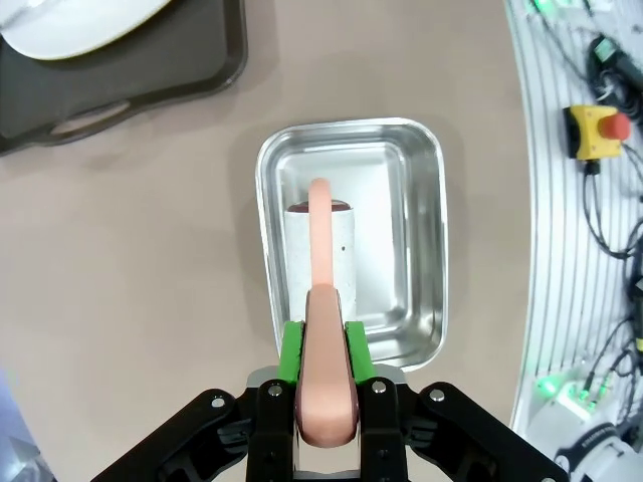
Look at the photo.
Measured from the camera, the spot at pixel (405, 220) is 297 mm away.
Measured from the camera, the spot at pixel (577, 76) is 431 mm away.
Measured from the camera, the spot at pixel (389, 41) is 271 mm away.
